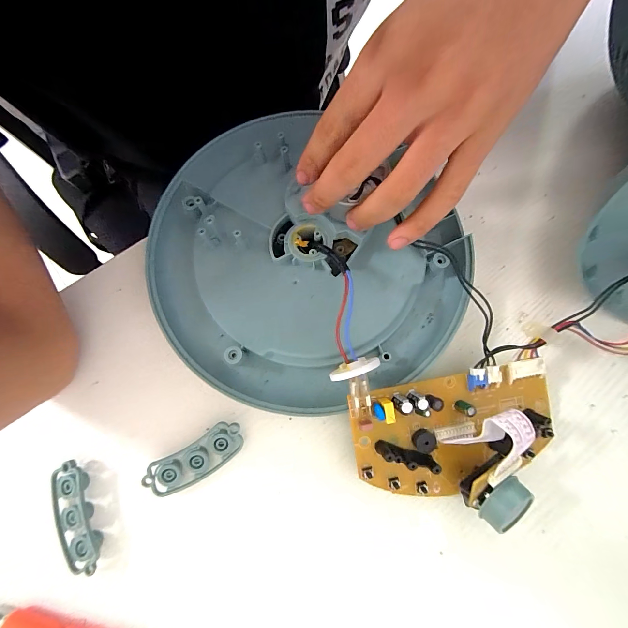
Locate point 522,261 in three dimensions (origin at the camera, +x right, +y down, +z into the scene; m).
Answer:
(0.171, -0.043, 0.249)

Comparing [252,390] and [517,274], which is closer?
[252,390]

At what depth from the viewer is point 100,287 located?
9.76 inches

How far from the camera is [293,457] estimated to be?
22.7 centimetres

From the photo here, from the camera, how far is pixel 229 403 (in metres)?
0.229

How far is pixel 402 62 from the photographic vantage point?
0.426 ft

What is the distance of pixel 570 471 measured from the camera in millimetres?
212

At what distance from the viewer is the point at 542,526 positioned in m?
0.207

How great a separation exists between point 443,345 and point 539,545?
0.150 m

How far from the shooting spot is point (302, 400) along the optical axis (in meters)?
0.218

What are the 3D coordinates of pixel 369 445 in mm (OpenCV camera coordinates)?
(37, 88, 202)

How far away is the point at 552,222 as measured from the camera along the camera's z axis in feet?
0.848

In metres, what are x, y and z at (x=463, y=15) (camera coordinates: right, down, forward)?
(0.061, -0.121, 0.123)

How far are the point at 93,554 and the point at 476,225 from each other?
0.375 meters

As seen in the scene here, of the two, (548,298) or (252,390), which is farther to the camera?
(548,298)

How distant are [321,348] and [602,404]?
0.704 ft

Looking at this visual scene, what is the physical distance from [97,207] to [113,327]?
0.444m

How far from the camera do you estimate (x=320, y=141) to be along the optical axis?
172mm

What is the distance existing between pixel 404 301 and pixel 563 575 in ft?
0.691

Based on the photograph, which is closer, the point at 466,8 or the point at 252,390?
the point at 466,8
